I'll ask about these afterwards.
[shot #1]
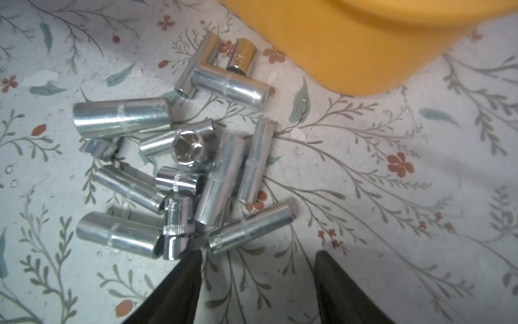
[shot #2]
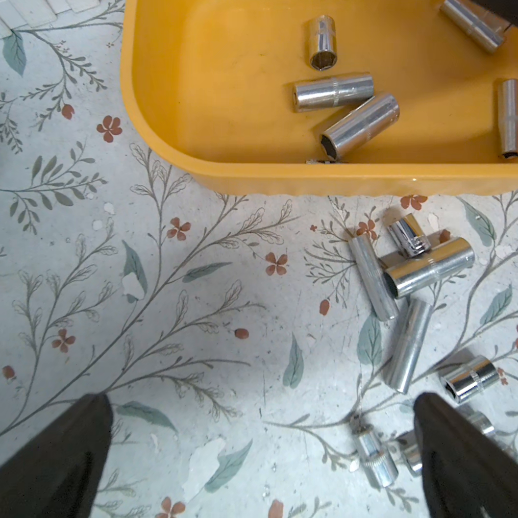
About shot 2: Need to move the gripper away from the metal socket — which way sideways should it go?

left

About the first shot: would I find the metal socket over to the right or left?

left

